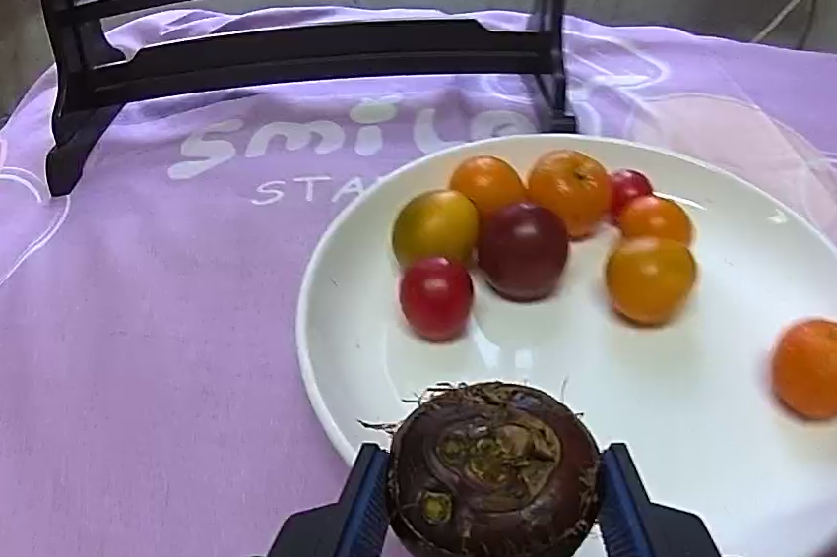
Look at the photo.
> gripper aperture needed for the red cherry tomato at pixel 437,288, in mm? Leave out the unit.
28
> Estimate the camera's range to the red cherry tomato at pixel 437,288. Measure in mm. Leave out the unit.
236
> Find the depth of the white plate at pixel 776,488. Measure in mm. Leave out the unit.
207
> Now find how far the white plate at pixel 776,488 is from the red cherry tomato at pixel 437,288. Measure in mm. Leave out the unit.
154
